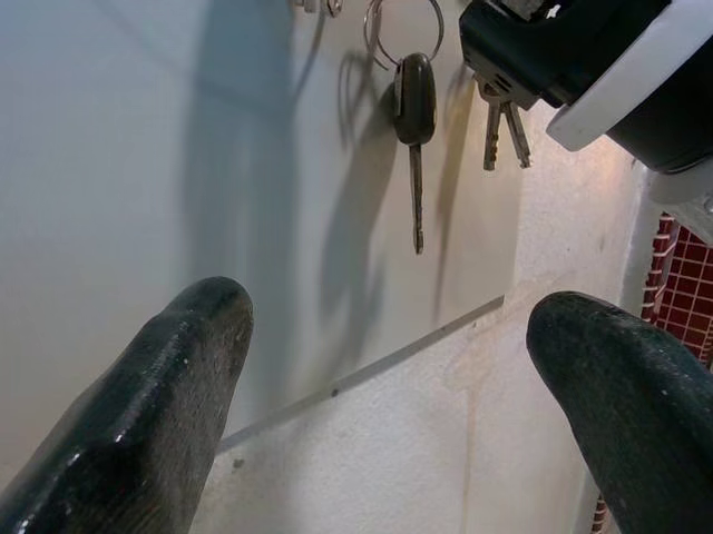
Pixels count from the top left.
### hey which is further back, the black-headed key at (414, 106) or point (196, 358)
black-headed key at (414, 106)

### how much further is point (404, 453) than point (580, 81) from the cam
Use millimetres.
170

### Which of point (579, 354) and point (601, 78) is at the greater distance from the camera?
point (601, 78)

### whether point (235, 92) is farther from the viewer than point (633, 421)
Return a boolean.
True

